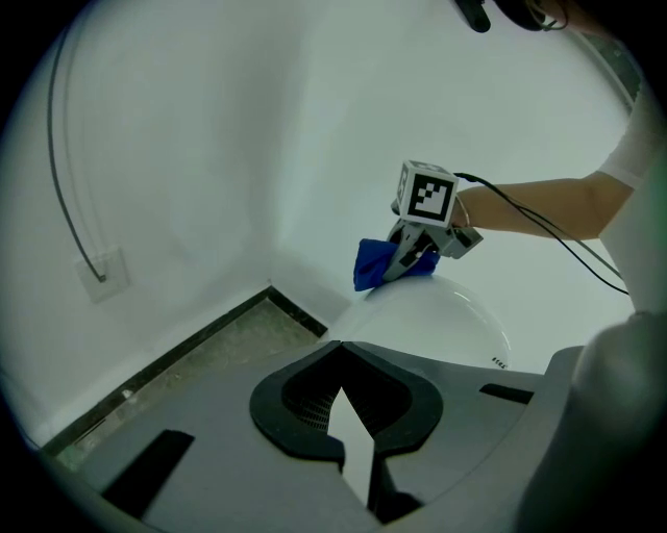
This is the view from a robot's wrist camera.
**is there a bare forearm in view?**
Yes, on the right side.

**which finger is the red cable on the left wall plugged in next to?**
That cable is dark, not red, and runs to a wall plate.

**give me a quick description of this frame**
A fisheye wrist view shows a person's arm with a gripper device, topped by a marker cube, pressing a blue cloth against a smooth white rounded object near the corner of a white-walled room.

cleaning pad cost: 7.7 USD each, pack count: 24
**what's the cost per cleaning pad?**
Each cleaning pad costs 7.7 USD.

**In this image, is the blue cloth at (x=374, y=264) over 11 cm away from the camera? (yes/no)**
yes

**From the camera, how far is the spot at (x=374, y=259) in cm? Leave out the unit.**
27

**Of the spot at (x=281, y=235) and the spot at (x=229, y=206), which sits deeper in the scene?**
spot at (x=281, y=235)

